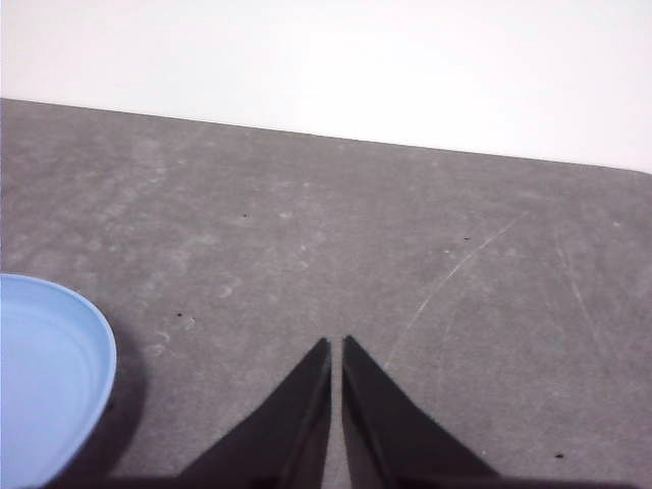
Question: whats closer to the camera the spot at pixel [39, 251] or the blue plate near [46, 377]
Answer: the blue plate near [46, 377]

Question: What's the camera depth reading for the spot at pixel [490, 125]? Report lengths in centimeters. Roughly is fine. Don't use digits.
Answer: seventy centimetres

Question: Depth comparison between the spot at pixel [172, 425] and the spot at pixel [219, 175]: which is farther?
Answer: the spot at pixel [219, 175]

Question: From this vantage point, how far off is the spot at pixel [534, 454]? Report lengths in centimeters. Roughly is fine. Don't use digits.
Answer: twenty-six centimetres

